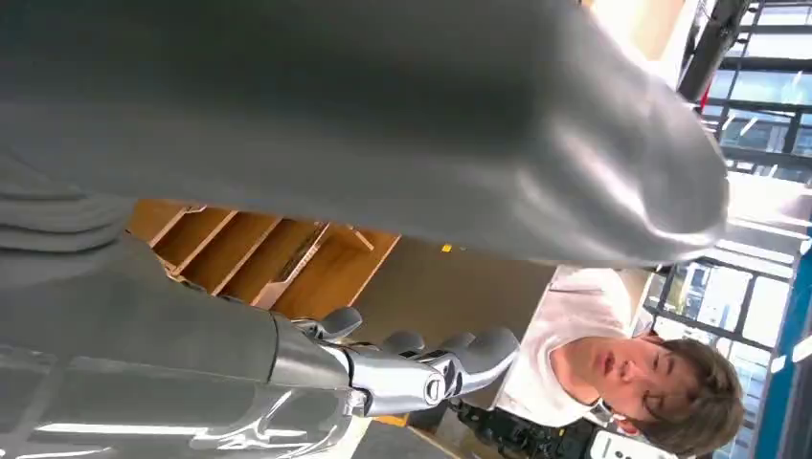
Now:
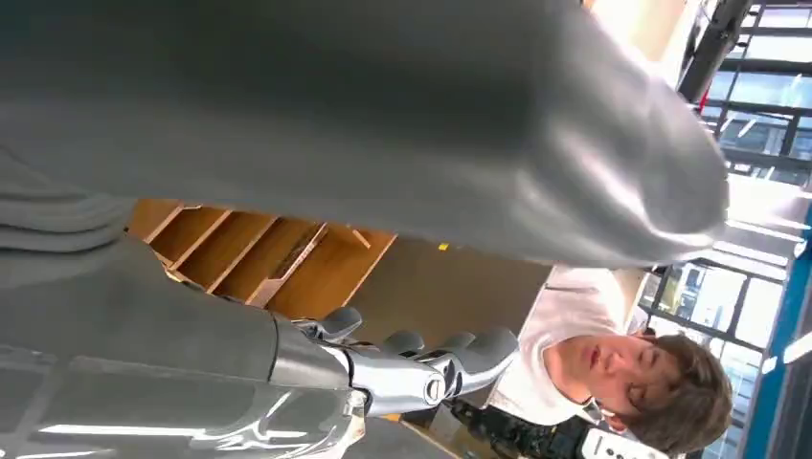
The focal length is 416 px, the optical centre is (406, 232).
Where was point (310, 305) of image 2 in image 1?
[313, 307]
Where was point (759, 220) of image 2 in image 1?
[763, 218]
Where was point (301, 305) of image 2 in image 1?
[304, 307]
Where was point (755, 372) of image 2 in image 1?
[763, 371]
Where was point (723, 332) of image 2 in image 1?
[730, 331]
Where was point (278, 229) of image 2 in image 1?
[281, 232]
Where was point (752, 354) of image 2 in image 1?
[760, 353]
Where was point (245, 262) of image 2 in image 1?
[248, 266]
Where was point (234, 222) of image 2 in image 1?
[237, 225]
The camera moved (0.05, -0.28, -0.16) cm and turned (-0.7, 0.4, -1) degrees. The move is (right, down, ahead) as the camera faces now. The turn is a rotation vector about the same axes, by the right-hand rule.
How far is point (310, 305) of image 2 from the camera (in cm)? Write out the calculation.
Match in image 1: (313, 307)
Lens distortion: small
Corrected for the turn = (313, 307) rotated by (0.7, -0.4, 1) degrees = (309, 300)
Shift in y = 300 - 305 = -5 px, too small to triangulate
Depth by eye: about 33.7 cm
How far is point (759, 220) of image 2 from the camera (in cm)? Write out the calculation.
Match in image 1: (763, 218)
Lens distortion: small
Corrected for the turn = (763, 218) rotated by (0.7, -0.4, 1) degrees = (758, 219)
Shift in x = 758 - 759 = -1 px, too small to triangulate
Depth by eye: about 433.1 cm
